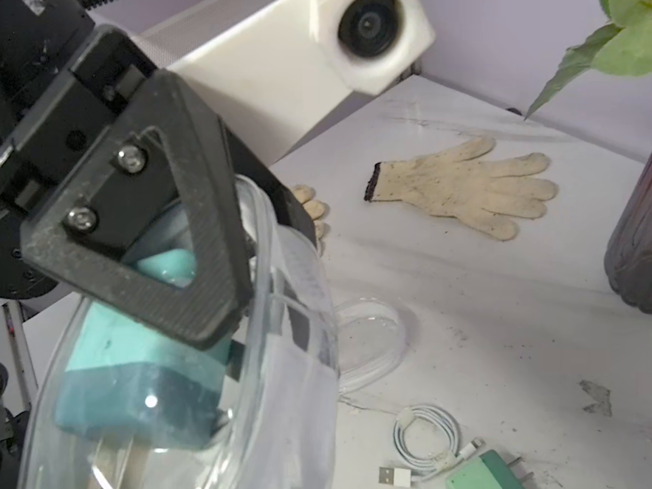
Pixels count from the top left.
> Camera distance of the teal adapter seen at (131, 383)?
Estimated at 112 mm.
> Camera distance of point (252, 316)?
Close to 105 mm.
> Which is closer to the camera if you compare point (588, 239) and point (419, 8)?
Point (419, 8) is nearer.
